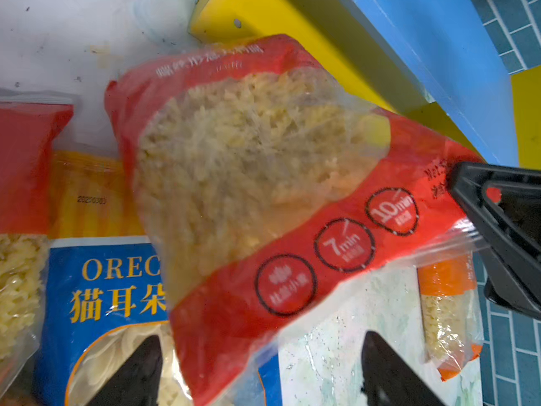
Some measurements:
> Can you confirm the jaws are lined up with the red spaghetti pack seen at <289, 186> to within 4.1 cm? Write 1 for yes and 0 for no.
1
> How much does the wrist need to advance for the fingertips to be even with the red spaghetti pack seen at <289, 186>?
~54 mm
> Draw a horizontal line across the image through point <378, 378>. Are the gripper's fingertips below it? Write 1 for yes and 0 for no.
0
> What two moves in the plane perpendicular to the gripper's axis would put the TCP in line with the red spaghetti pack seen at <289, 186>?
15 mm right / 27 mm up
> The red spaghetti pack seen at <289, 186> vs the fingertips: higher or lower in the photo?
higher
